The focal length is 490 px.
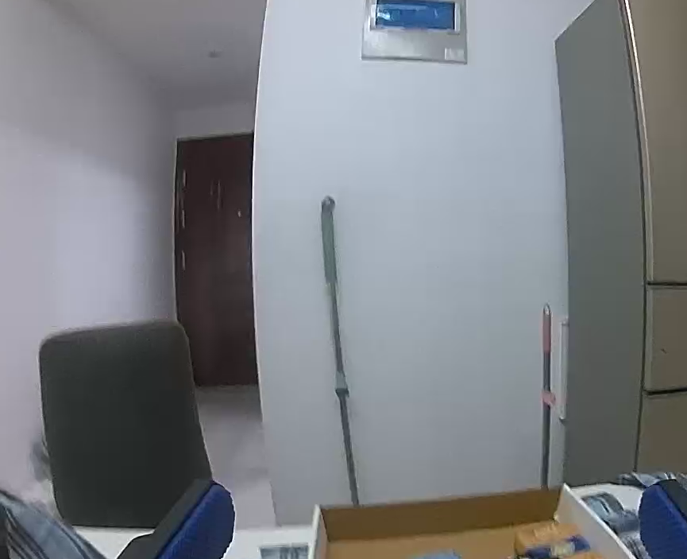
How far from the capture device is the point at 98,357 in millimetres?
920

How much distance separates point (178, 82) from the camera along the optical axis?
3.486 meters

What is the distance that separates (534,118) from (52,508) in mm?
2330

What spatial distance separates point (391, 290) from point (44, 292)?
6.053 ft

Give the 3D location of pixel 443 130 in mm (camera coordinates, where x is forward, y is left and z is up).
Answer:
(1428, -290, 460)

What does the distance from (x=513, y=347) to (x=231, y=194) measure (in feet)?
10.329

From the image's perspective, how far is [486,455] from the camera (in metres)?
1.434

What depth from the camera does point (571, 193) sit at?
135.6 centimetres

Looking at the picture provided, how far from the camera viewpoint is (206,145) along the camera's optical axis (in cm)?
407.0

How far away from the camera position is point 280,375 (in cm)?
144.4

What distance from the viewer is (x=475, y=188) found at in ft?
4.680

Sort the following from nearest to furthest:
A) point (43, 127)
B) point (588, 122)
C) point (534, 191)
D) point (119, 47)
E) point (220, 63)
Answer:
point (588, 122) < point (534, 191) < point (43, 127) < point (119, 47) < point (220, 63)

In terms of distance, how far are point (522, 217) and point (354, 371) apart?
0.696 m

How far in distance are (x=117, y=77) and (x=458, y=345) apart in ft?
9.408

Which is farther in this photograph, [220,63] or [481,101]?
[220,63]

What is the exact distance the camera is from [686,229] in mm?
907

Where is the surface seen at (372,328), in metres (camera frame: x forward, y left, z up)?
(1.438, -0.084, -0.145)

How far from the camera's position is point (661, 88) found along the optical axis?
902mm

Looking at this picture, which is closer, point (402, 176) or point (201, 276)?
point (402, 176)

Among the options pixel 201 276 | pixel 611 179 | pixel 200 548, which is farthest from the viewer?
pixel 201 276

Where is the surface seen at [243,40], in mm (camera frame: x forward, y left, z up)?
(2874, 704, 1546)

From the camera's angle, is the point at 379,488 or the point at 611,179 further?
the point at 379,488

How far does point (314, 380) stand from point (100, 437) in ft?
2.241
